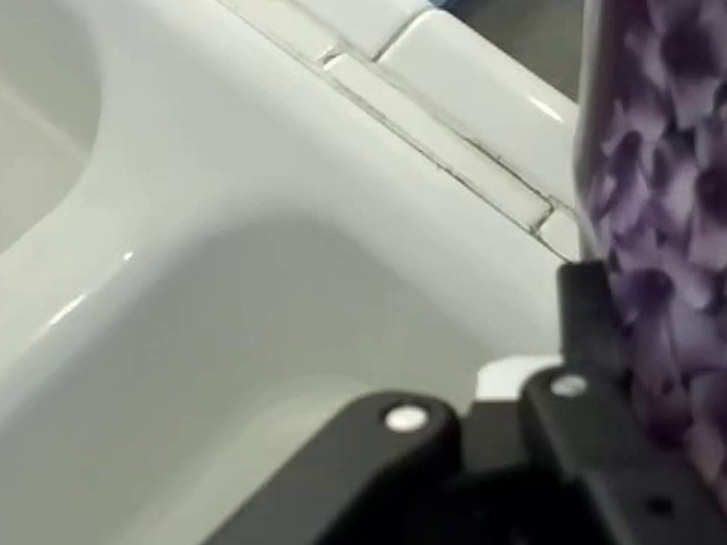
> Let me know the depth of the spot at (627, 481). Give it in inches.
3.9in
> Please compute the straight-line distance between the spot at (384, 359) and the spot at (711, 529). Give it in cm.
41.7cm
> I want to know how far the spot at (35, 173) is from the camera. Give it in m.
0.661m
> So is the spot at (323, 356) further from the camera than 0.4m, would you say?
Yes
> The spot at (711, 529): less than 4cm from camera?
No
